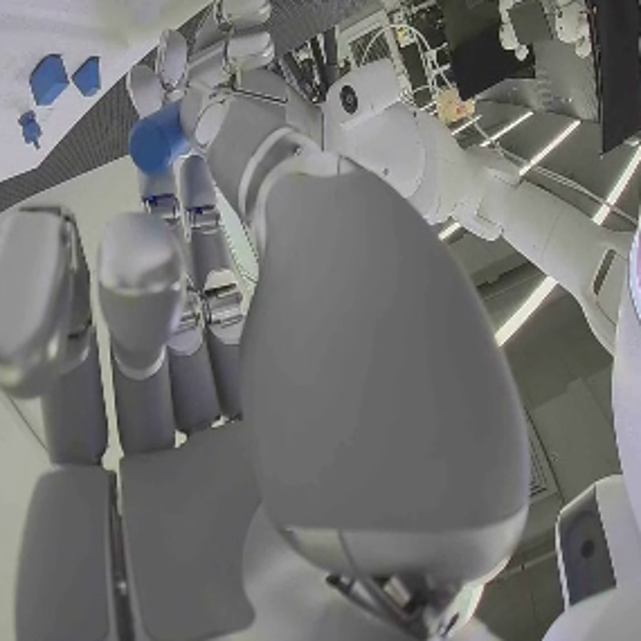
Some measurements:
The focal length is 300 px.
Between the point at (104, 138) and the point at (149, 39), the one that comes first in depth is the point at (149, 39).
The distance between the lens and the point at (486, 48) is 1794 mm.
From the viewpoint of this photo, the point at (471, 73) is 1916 mm away.
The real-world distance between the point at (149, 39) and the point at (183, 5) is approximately 40 mm.
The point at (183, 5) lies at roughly 146 mm from the camera.
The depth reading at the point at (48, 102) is 110 mm.
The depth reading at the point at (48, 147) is 212 mm.
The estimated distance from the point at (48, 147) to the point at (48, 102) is 168 mm.
